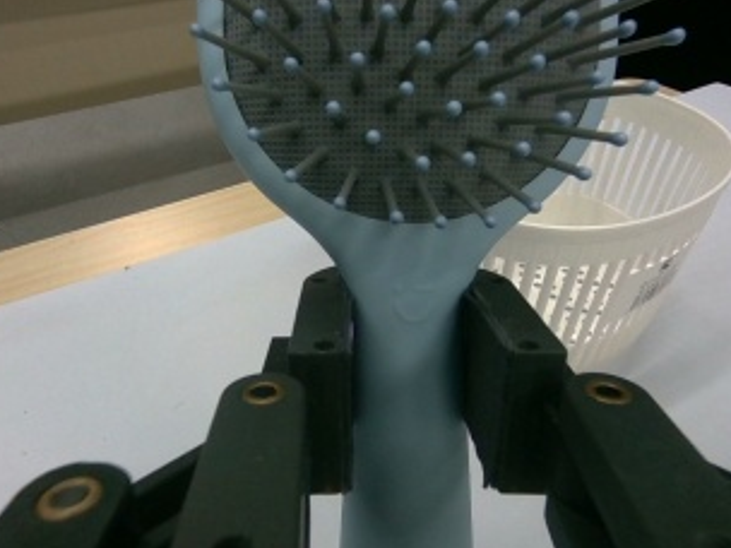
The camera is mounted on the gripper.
Query: Along the viewing direction, how far away is point x=78, y=78?
Result: Roughly 137.8 cm from the viewpoint.
Query: Under 10 cm from the camera, point x=128, y=359? (yes/no)
Result: no
Query: camera distance: point x=532, y=118 less than point x=167, y=49? (yes/no)
Result: yes
